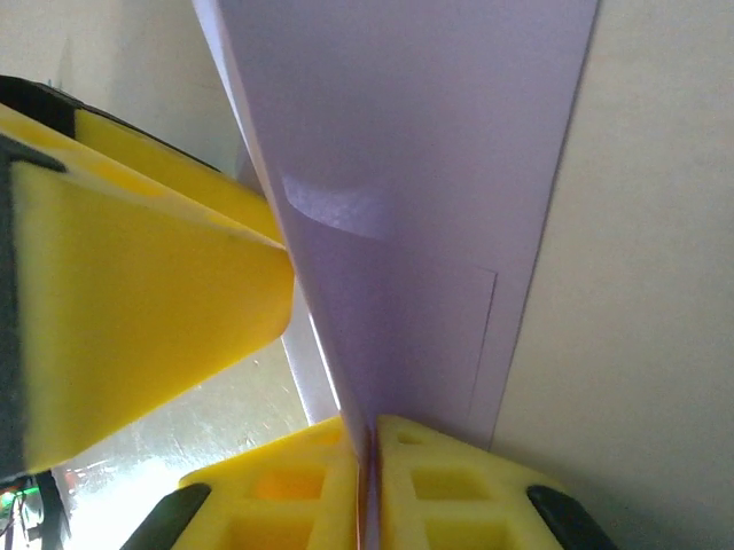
Sideways and up-down adjustment to point the claw at the paper located at (401, 172)?
1 centimeter right and 5 centimeters up should do it.
